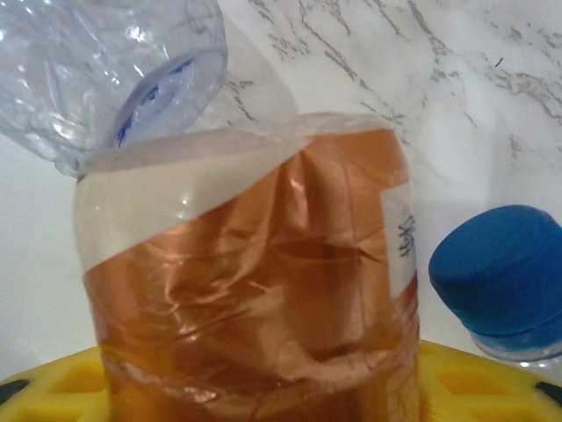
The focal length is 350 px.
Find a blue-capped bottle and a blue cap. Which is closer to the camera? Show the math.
Blue-capped bottle: pixel (116, 63), depth ≈ 9.4 cm
Blue cap: pixel (496, 268), depth ≈ 7.3 cm
Comparison: 7.3 < 9.4
Closer to the camera: blue cap
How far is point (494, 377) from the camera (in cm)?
6.5
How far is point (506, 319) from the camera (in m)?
0.07
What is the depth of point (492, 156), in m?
0.11
